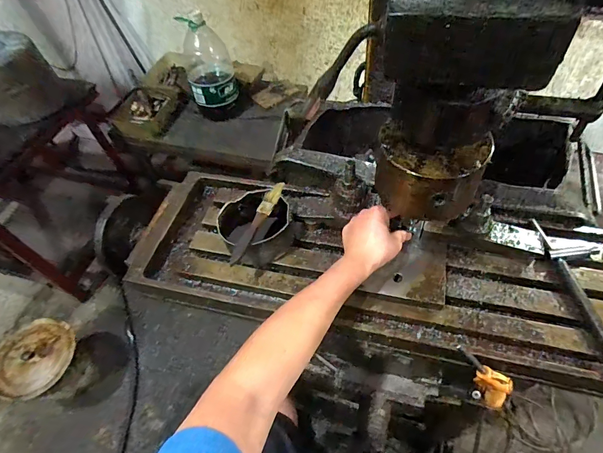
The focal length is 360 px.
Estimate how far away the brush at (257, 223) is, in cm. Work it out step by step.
Edges: (281, 182), (230, 264)
Actual span parallel to the image plane ≈ 14.1 cm
Span in the image = √((281 − 230)² + (264 − 182)²) = 97 px
Depth = focal length × actual span / span in the image = 360 × 14.1 / 97 = 52.3 cm
